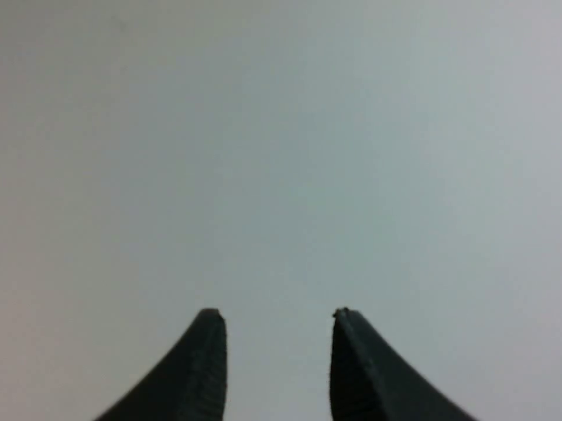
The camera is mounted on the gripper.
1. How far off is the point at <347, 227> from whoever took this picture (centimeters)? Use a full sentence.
In camera coordinates, the point at <347, 227> has a depth of 41.6 centimeters.
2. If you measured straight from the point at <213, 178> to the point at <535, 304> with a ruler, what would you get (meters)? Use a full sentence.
From the point at <213, 178> to the point at <535, 304> it is 0.271 meters.
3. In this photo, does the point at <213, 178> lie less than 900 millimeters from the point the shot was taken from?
Yep
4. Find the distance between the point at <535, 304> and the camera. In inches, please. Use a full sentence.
The depth of the point at <535, 304> is 16.5 inches.
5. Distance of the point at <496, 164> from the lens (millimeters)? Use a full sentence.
The range from the camera to the point at <496, 164> is 403 millimeters.
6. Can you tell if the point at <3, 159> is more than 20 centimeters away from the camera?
Yep
